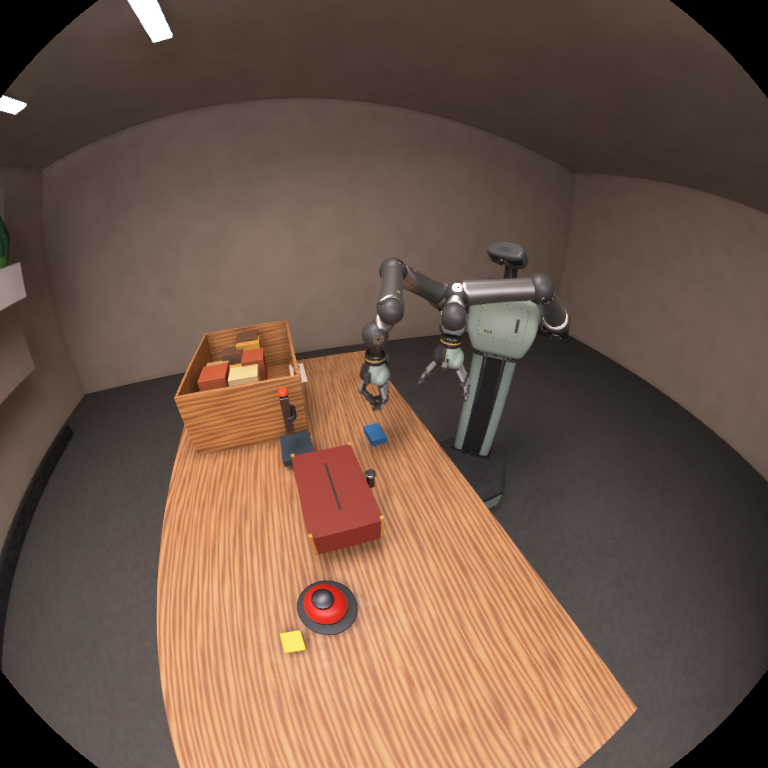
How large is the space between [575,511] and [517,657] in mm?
1547

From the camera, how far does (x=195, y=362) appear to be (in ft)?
3.408

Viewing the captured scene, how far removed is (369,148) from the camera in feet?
8.159

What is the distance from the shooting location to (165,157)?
1705 millimetres

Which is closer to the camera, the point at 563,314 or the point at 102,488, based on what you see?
the point at 563,314

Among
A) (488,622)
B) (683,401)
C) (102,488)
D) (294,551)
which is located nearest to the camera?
(488,622)

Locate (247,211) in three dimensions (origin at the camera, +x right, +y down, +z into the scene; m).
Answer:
(-1.438, -1.817, 2.425)

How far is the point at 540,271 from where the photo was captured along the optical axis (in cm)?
423.5

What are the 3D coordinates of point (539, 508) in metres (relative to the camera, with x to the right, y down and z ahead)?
(1.032, 0.826, 1.600)

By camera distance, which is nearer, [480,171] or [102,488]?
[102,488]

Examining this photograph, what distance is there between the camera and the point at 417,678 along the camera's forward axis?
1.242 ft

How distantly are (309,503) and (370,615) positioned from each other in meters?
0.315

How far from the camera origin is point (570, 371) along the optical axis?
3320mm

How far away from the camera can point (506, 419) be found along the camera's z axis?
243.6 centimetres

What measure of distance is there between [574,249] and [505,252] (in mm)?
4672

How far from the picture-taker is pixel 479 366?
1425mm

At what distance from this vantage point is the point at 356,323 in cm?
357.9

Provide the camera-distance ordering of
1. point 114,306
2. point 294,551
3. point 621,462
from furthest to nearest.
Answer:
1. point 114,306
2. point 621,462
3. point 294,551

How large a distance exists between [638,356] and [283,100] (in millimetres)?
5880

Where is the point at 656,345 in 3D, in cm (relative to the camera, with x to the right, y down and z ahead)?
(412.1, -58.2, 295.1)

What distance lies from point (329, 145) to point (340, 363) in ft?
8.556

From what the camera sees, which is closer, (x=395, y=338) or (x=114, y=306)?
(x=114, y=306)

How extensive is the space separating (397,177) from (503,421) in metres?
2.922
